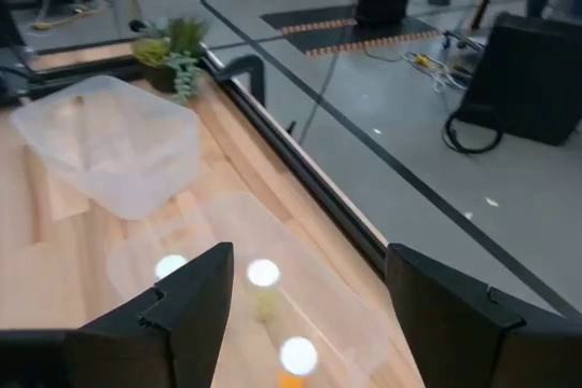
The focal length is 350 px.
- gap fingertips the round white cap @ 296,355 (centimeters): 16.6
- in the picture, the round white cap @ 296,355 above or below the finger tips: below
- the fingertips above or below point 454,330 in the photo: above
